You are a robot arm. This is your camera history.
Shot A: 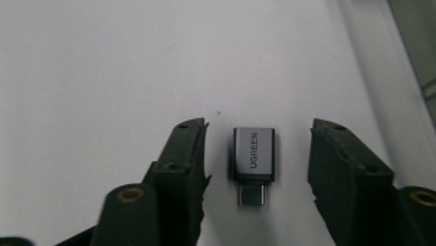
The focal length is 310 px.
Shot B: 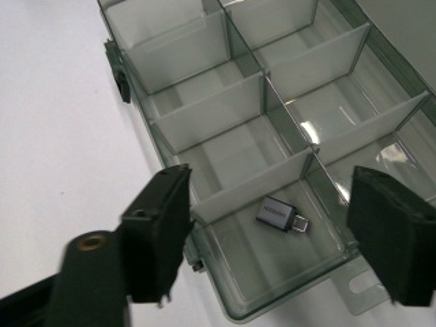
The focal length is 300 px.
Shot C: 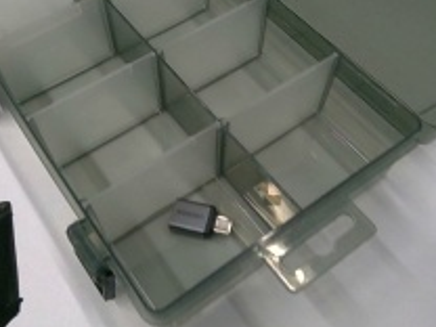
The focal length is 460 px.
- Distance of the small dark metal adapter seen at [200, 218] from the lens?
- From the lens, the small dark metal adapter seen at [200, 218] is about 19.6 cm away.
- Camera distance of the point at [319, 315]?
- The estimated depth of the point at [319, 315] from the camera is 18.5 cm.
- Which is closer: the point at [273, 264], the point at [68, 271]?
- Of the point at [68, 271] and the point at [273, 264], the one nearer the lens is the point at [273, 264].
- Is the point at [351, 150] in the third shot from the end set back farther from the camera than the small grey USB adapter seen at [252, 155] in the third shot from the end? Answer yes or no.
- No
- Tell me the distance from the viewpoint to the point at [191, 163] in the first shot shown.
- The point at [191, 163] in the first shot shown lies at roughly 7.3 cm from the camera.
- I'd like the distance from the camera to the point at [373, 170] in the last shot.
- The camera is separated from the point at [373, 170] in the last shot by 17.7 cm.
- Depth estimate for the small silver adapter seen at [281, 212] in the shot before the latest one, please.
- By my estimate, the small silver adapter seen at [281, 212] in the shot before the latest one is 15.5 cm from the camera.
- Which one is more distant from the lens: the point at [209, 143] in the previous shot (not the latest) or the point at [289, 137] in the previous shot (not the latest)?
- Comparing the point at [289, 137] in the previous shot (not the latest) and the point at [209, 143] in the previous shot (not the latest), the more distant object is the point at [209, 143] in the previous shot (not the latest).
